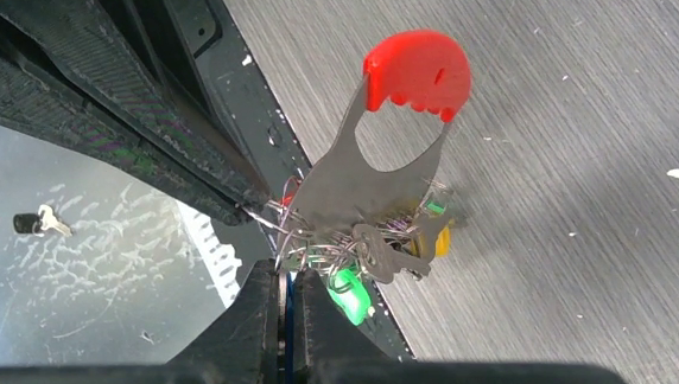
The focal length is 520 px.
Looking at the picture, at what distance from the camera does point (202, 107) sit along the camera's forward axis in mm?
142

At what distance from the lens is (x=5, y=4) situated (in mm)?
91

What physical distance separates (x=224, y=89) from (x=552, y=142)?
9.95 inches

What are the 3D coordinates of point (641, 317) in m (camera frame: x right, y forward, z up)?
(0.173, 0.304, -0.072)

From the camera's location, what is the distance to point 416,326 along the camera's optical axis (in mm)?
357

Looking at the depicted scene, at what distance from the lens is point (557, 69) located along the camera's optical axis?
0.324 metres

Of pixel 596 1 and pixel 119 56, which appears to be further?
pixel 596 1

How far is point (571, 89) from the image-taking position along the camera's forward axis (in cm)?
32.1

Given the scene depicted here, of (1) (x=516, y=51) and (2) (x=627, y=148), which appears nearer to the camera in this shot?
(2) (x=627, y=148)

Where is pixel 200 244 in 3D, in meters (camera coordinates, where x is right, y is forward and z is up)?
(-0.120, 0.431, -0.045)

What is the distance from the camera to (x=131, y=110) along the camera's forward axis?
11.0 cm

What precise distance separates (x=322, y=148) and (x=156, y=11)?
0.812 ft

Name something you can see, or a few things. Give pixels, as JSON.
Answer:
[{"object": "blue-tagged key", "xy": [287, 327]}, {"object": "green tag", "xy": [350, 296]}, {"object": "yellow tag", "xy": [442, 241]}]

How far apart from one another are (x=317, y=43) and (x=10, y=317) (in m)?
0.460

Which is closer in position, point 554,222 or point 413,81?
point 413,81

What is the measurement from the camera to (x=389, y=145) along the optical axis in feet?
1.205

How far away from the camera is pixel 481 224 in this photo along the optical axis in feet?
1.119

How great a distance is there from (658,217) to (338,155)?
0.230 m
